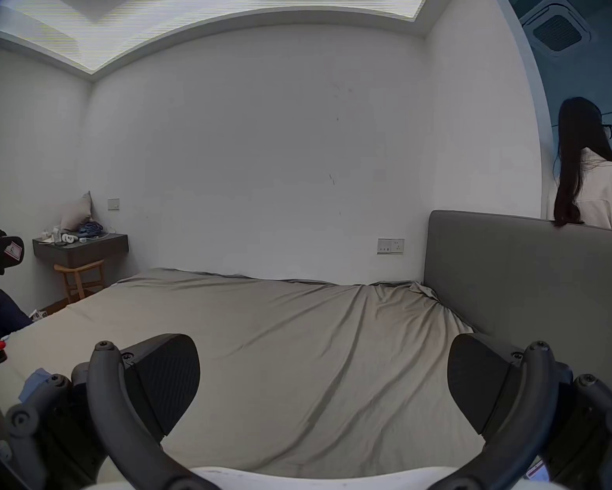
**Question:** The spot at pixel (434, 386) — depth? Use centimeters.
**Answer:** 49.9 cm

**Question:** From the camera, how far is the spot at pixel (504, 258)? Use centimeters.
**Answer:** 59.2 cm

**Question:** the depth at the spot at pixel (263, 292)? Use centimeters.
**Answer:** 124.0 cm

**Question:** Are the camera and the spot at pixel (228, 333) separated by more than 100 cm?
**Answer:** Nope

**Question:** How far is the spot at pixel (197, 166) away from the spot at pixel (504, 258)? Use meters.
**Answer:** 1.730 m

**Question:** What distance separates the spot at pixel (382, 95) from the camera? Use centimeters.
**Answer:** 116.5 cm

